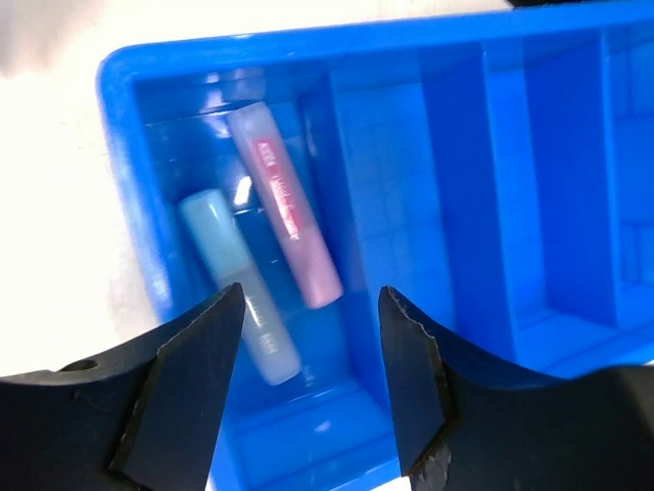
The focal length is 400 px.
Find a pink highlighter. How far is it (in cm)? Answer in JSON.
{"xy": [286, 220], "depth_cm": 21.5}
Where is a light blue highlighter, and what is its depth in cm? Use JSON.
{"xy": [217, 231], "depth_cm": 20.3}
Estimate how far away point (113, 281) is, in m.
0.22
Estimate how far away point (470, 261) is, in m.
0.24
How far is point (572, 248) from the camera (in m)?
0.26
